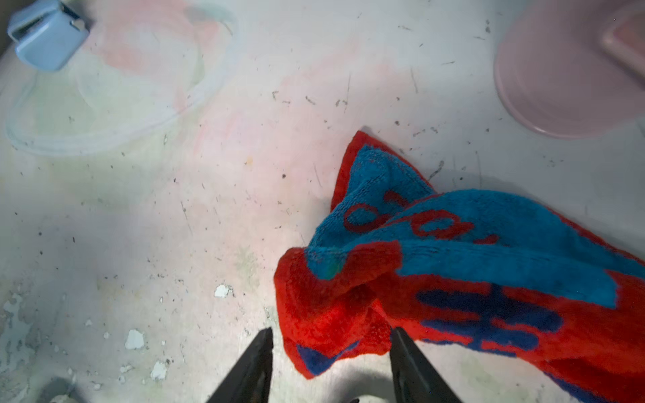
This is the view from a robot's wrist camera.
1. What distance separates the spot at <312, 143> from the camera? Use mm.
183
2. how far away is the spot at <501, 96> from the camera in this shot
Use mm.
158
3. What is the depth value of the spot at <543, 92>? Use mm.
150
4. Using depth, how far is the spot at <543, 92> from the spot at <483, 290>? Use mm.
133
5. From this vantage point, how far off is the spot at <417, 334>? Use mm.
126
